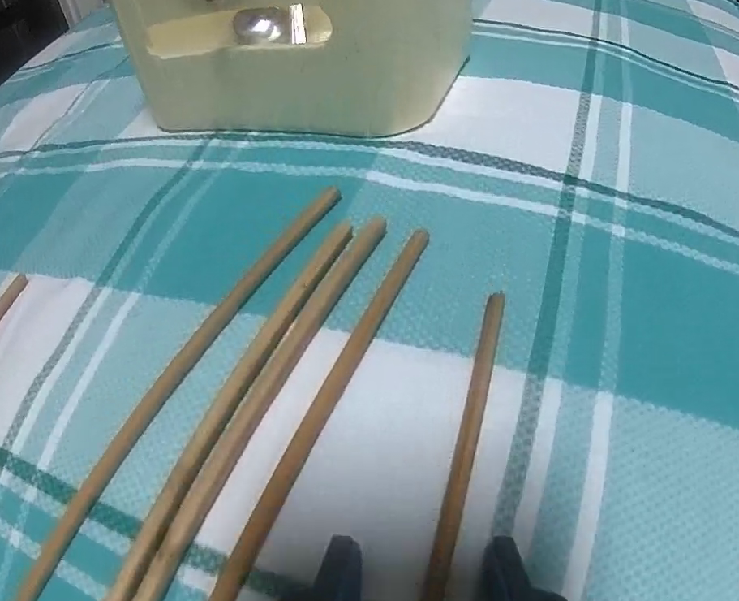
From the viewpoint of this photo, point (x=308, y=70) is 8 inches away.
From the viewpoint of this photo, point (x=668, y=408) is 5 inches away.
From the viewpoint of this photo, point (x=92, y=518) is 5 inches away.
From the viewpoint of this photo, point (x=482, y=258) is 7 inches away.
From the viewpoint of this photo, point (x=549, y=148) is 8 inches away.
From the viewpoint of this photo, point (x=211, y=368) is 6 inches away.
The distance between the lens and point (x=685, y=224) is 7 inches.
